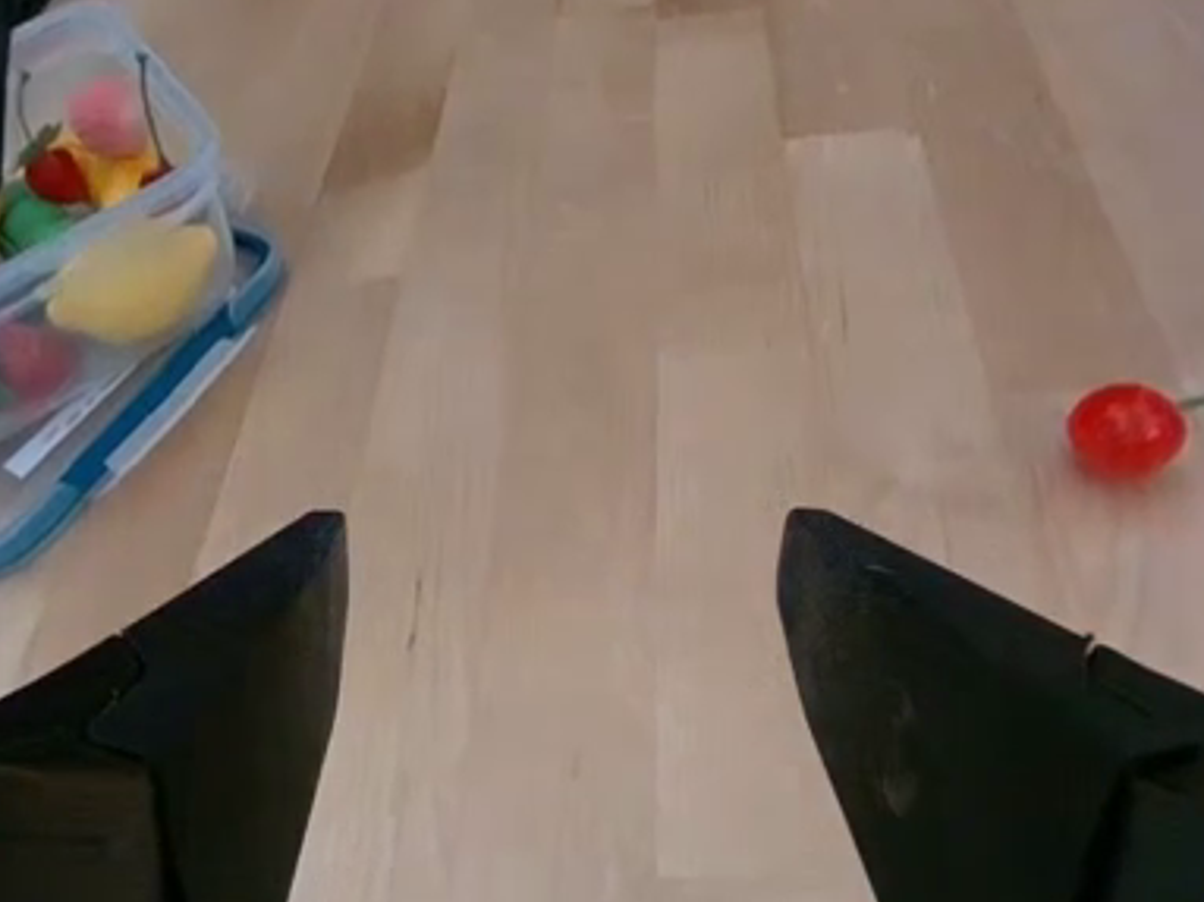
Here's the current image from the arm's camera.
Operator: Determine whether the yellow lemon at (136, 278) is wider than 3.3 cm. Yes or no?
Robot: Yes
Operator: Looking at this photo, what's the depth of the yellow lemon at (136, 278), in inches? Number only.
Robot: 13.3
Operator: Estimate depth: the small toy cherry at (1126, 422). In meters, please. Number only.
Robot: 0.248
